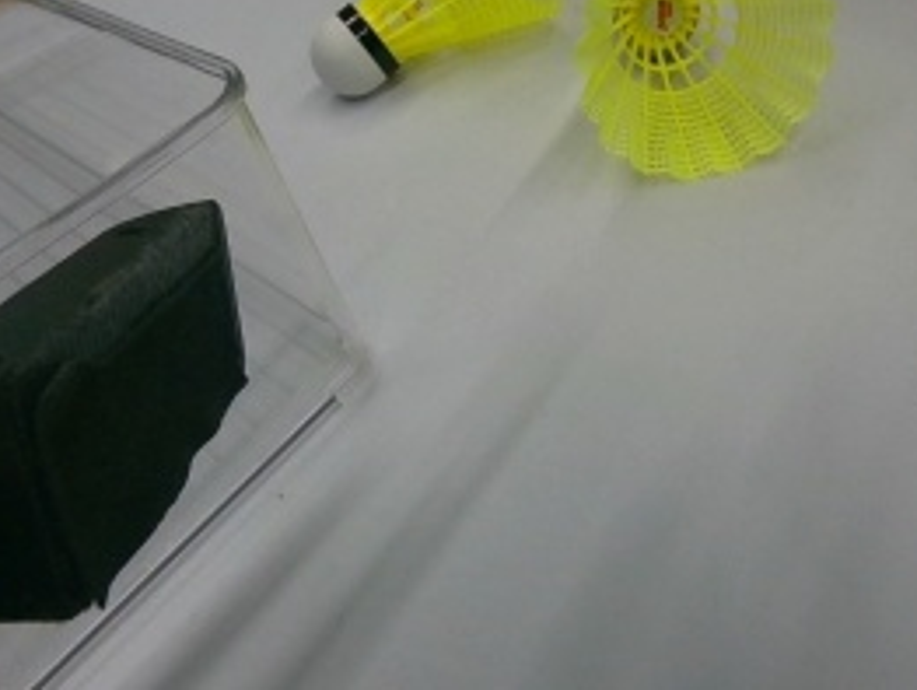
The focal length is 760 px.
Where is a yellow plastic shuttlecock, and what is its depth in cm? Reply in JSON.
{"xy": [701, 50], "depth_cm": 22.4}
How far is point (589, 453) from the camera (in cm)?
15.6
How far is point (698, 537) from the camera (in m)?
0.141
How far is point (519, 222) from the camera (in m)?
0.207
